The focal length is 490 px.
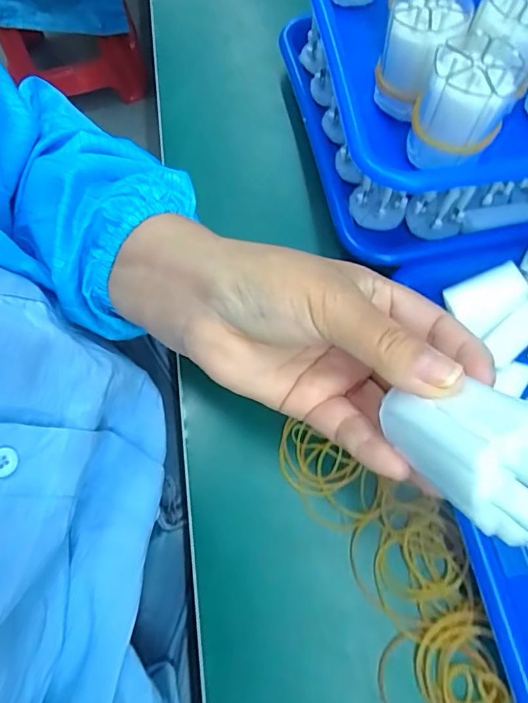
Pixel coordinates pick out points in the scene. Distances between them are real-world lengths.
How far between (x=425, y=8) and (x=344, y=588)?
0.968 feet

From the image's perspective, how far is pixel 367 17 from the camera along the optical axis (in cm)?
30.9

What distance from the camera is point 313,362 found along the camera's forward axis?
9.56 inches

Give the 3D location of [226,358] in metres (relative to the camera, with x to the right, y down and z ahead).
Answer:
(-0.018, 0.001, 0.229)

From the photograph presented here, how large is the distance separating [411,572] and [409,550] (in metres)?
0.010

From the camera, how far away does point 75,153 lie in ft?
0.861

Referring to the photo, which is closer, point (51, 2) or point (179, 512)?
point (179, 512)

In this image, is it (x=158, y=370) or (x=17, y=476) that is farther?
(x=158, y=370)

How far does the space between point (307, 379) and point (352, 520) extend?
3.71 inches

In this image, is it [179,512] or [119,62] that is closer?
[179,512]

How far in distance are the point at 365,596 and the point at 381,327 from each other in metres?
0.155

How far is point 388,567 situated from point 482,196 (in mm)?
235

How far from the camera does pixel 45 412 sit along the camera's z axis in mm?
236

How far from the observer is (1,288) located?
0.227 meters

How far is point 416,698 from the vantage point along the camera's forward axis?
0.265m

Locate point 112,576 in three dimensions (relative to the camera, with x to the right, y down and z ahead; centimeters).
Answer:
(-8.1, 11.4, 27.6)

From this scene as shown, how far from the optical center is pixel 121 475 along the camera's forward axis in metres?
0.297

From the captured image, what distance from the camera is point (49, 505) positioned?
0.784 ft

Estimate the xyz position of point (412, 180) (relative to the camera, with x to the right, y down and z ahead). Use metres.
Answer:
(0.072, -0.086, 0.236)

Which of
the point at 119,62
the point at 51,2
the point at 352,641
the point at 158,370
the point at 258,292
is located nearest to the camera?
the point at 258,292

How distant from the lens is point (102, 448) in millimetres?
301

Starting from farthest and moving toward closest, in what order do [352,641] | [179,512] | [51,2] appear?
[51,2] > [179,512] > [352,641]

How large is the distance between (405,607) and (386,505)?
4.6 centimetres
